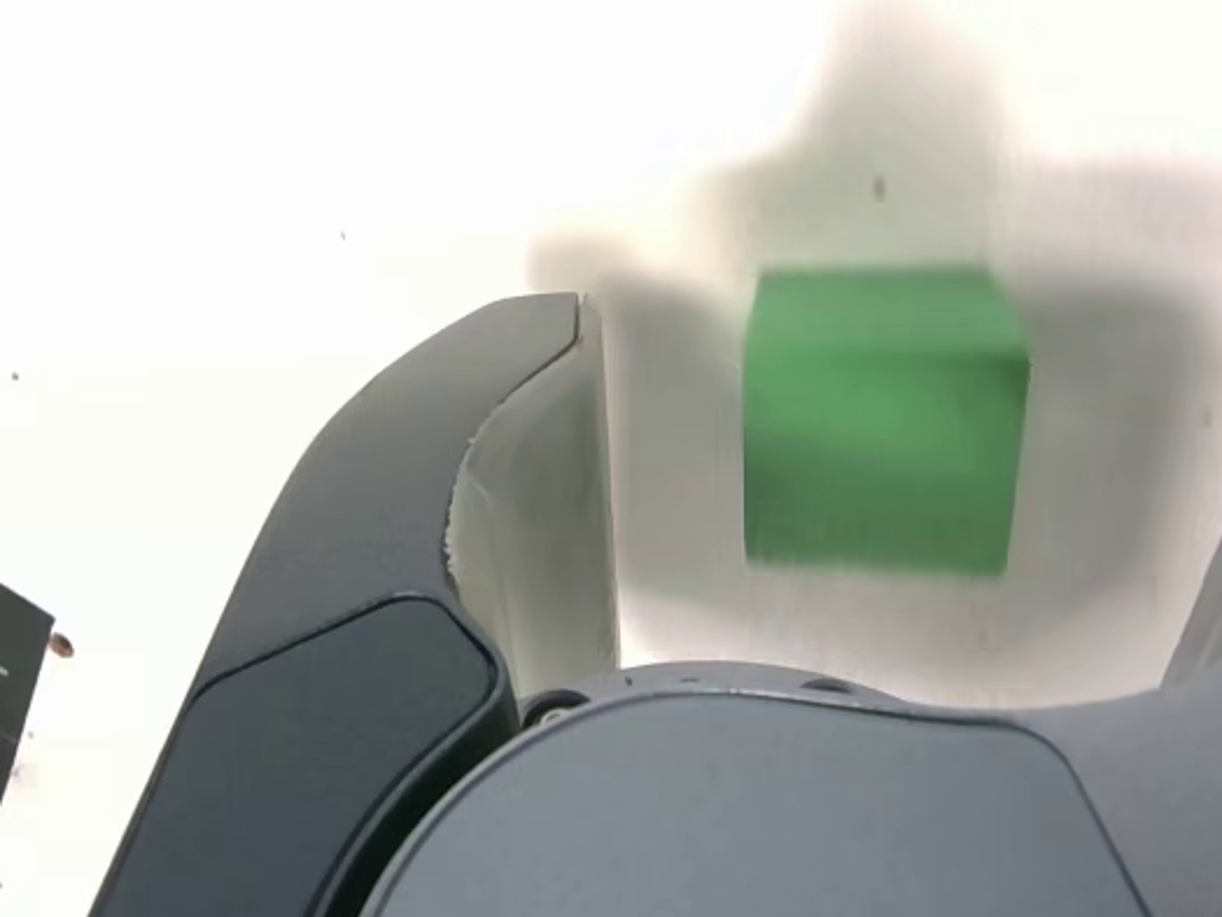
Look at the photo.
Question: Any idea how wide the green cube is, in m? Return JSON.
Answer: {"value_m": 0.038}

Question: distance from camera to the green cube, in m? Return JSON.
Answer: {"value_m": 0.125}

